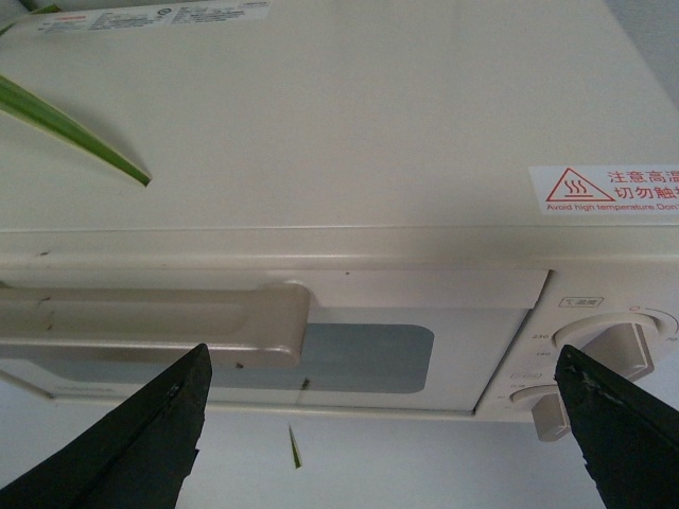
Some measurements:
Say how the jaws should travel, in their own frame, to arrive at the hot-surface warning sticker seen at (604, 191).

right 7.8 centimetres, then up 2.1 centimetres, then forward 5.3 centimetres

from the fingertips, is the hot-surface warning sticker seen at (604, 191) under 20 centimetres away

yes

